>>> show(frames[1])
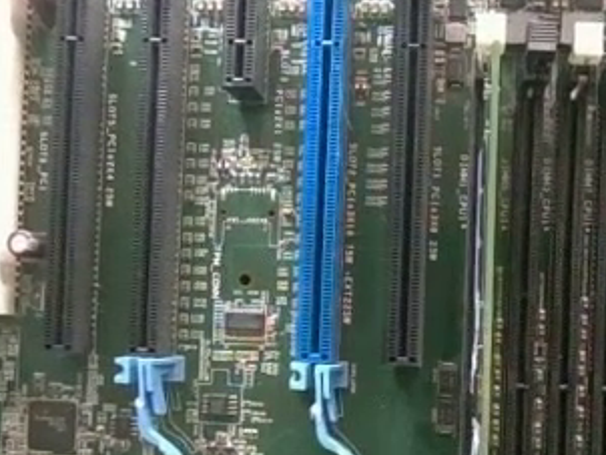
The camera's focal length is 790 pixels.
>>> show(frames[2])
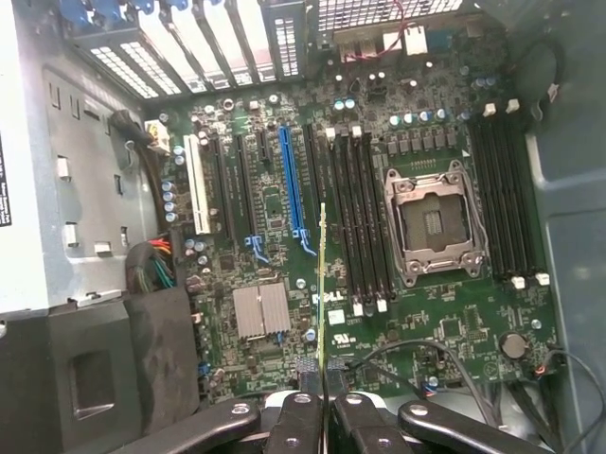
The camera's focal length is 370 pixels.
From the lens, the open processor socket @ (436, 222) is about 32 centimetres away.
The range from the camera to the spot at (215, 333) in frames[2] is 33 centimetres.
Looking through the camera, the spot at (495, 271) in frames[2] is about 32 centimetres away.
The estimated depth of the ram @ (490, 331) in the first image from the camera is 18 centimetres.
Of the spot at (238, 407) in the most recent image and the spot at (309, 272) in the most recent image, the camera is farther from the spot at (309, 272) in the most recent image.
